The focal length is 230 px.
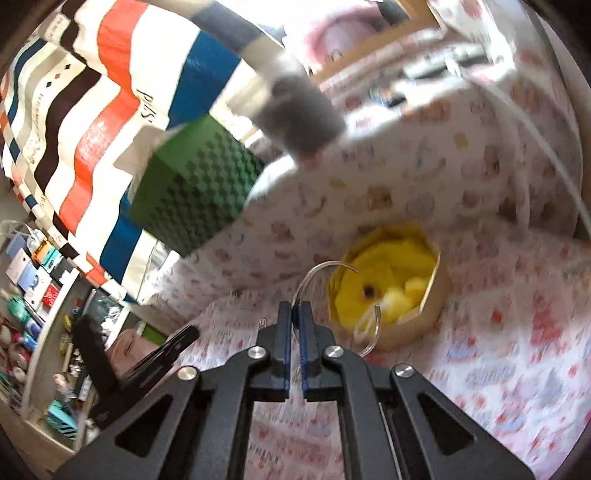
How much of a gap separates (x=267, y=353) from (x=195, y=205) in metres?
0.23

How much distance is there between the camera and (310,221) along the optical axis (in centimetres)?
27.2

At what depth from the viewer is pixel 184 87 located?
21.5cm

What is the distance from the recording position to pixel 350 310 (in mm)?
219

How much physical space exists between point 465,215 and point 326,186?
166 millimetres

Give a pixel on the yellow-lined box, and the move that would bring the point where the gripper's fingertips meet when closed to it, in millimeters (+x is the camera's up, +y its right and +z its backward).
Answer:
(436,314), offset (-19, 121, -31)

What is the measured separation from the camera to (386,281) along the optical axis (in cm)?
22.0

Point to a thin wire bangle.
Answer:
(334, 291)

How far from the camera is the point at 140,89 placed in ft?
0.69

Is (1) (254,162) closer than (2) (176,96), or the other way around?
(2) (176,96)

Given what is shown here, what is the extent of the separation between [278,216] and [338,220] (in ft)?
0.24

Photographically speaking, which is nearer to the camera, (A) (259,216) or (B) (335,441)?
(B) (335,441)

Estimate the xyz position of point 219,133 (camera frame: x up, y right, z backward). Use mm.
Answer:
(168, -108, -286)

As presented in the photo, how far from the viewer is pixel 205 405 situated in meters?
0.06

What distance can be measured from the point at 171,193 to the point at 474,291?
0.34m

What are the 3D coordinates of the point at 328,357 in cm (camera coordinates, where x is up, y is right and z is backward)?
(-4.0, 1.3, -7.6)

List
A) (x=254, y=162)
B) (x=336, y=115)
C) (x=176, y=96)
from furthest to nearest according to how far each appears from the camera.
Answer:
(x=254, y=162), (x=176, y=96), (x=336, y=115)

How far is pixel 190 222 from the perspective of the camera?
0.29 metres

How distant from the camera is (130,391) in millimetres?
133
